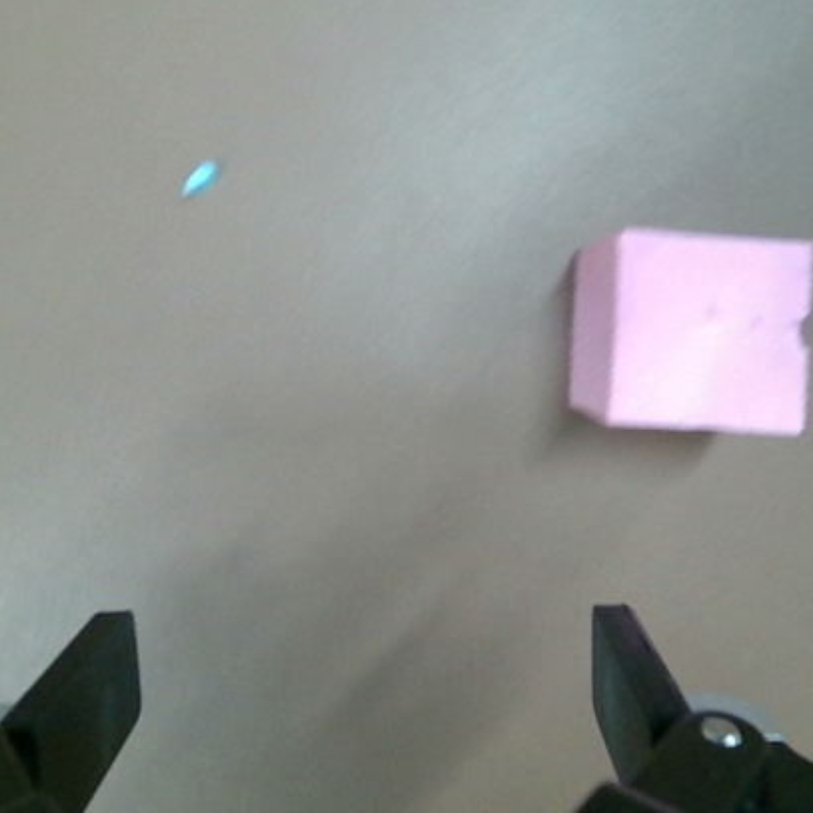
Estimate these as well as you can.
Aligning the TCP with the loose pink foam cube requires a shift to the right.
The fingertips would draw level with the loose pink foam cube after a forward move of 8.3 cm.
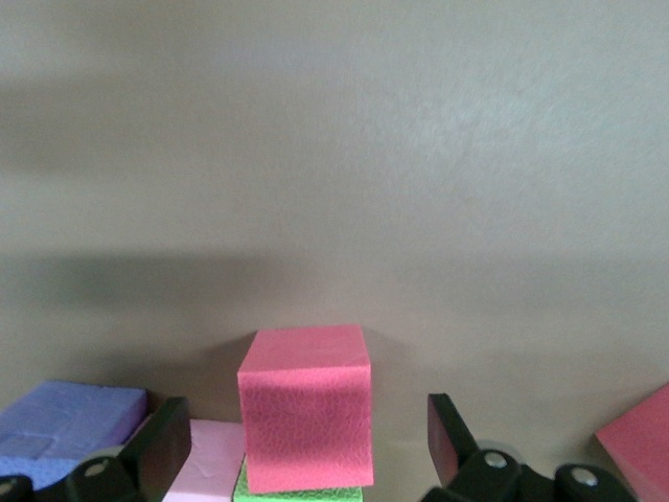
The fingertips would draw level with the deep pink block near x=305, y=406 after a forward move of 1.0 cm.
